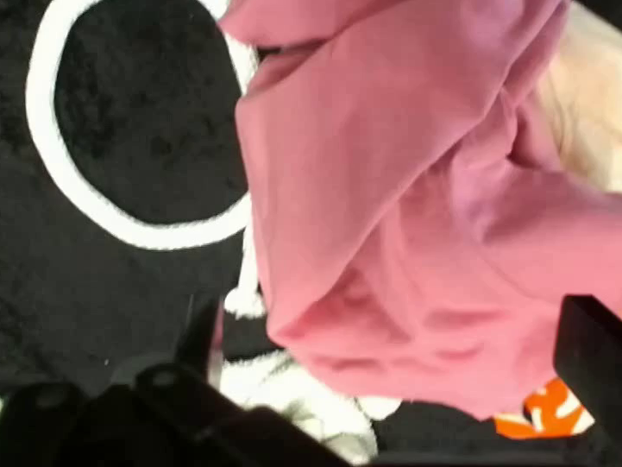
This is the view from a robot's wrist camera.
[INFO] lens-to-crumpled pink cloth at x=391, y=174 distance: 24 cm.
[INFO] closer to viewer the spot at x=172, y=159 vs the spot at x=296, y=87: The spot at x=296, y=87.
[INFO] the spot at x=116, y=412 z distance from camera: 11 cm.
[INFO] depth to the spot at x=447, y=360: 28 cm.
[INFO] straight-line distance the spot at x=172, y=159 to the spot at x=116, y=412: 24 cm.
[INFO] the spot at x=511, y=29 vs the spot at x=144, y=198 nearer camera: The spot at x=511, y=29.
